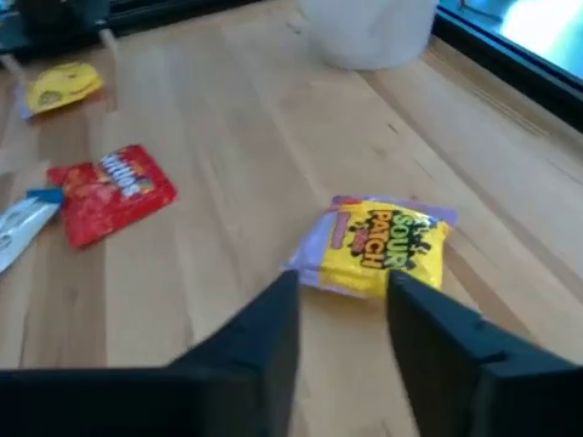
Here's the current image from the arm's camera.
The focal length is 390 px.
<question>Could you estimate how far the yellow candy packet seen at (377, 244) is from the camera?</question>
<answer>about 19.6 centimetres</answer>
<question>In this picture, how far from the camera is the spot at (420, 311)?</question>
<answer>about 7.8 centimetres</answer>
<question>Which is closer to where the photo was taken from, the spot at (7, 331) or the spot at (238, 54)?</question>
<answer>the spot at (7, 331)</answer>
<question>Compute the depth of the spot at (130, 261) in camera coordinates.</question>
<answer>about 23.9 centimetres</answer>
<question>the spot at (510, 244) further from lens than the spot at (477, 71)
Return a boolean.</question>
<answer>false</answer>
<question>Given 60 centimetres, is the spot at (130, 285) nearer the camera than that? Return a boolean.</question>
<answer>true</answer>
